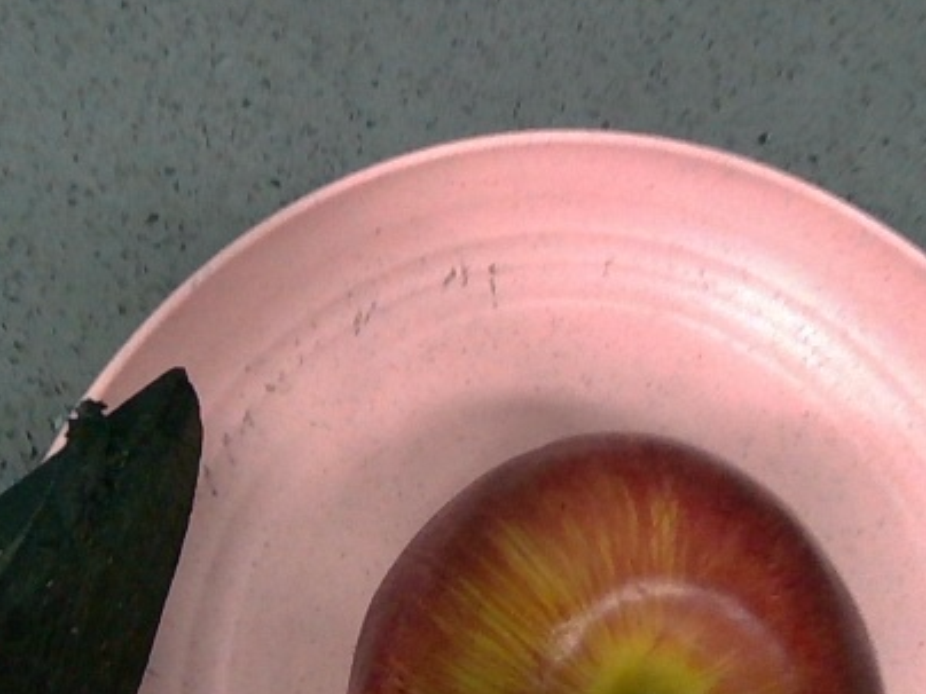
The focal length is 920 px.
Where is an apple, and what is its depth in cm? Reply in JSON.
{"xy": [615, 631], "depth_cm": 11.6}
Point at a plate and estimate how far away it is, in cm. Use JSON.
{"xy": [537, 262], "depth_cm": 20.6}
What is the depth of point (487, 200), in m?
0.201
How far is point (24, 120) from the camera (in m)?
0.219
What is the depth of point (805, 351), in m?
0.210
